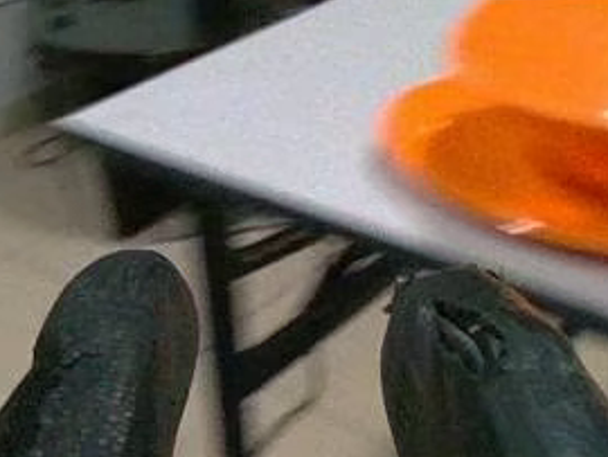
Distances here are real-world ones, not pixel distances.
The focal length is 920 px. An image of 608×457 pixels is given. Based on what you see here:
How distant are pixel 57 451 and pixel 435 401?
0.109ft

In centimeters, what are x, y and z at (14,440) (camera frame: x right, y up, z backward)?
(-2.1, -1.5, -6.4)

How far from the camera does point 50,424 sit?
0.213ft

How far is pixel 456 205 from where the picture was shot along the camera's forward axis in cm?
42.9

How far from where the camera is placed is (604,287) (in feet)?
1.24

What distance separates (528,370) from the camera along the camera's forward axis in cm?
7.3

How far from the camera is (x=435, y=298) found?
88mm

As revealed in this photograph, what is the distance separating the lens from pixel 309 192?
452mm

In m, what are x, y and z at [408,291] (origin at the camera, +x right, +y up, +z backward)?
(0.010, -0.006, -0.095)

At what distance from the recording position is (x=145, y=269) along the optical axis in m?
0.09

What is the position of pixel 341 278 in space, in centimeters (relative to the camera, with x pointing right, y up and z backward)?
(2.7, -3.8, -70.8)

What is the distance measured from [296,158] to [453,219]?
102 millimetres

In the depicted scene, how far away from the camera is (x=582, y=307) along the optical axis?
1.219ft

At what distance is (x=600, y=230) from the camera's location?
1.289ft
